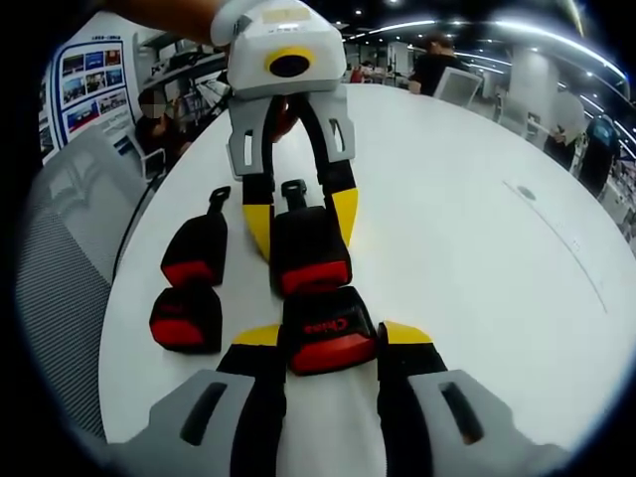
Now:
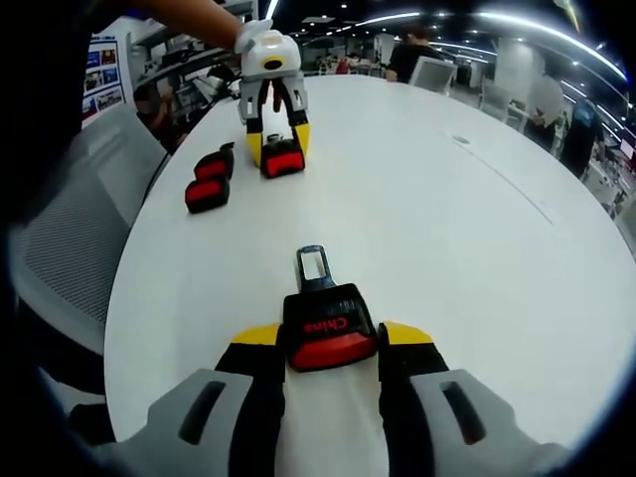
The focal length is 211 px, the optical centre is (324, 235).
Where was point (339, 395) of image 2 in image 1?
moved
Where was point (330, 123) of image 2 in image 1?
[366, 155]
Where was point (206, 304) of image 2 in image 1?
out of view
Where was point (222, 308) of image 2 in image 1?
out of view
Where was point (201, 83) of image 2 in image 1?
[206, 90]
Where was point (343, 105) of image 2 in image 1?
[375, 125]
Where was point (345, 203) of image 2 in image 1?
hidden
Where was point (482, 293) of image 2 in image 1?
out of view
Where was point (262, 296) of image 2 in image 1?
out of view
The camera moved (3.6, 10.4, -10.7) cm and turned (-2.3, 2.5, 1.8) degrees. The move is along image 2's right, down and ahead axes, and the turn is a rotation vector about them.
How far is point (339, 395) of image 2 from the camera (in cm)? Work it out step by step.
In image 1: it moved, so can't triangulate
Depth ≈ 9.9 cm
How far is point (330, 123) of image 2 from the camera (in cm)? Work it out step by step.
In image 1: (366, 155)
Lens distortion: too large to triangulate
Depth ≈ 41.9 cm
